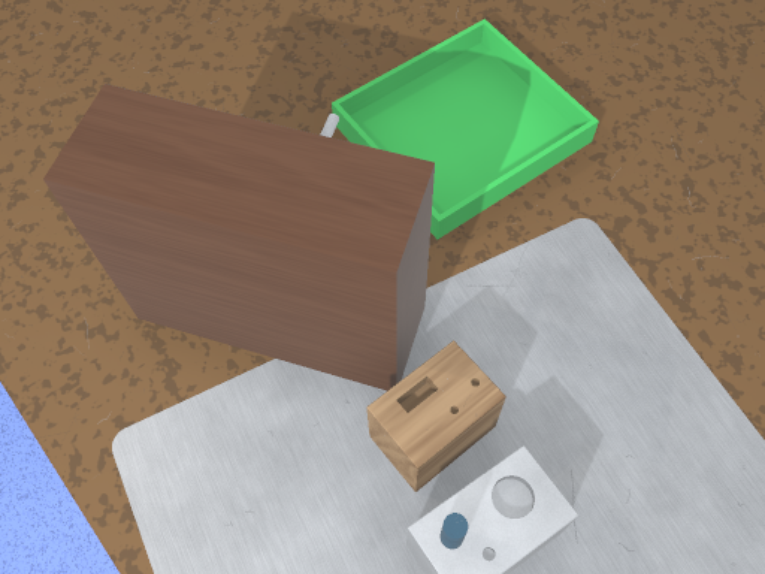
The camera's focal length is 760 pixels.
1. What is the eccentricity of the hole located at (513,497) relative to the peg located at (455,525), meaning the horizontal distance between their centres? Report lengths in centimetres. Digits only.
4
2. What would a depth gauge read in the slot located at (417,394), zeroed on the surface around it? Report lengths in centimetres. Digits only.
1
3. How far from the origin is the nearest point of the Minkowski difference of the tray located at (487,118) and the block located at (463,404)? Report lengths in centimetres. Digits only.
10
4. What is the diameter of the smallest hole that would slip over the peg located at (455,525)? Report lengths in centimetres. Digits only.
1
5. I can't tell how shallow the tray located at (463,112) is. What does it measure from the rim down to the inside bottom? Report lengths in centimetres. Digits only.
2
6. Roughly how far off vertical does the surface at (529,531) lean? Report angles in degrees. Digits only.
90
